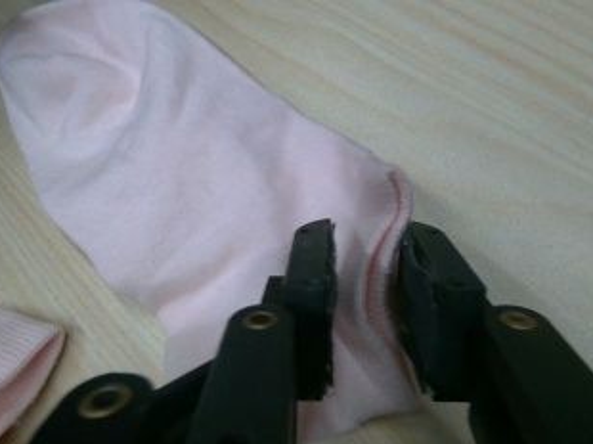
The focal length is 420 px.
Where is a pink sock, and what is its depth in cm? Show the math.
Location: (186, 169)
Edges: (149, 305), (286, 104)
Span in pixels = √((286 - 149)² + (305 - 104)²) = 243 px
Real span ≈ 7.1 cm
Depth = focal length × real span / span in pixels = 420 × 7.1 / 243 = 12.3 cm
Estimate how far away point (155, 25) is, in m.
0.143
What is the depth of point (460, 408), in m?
0.106
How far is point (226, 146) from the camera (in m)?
0.116
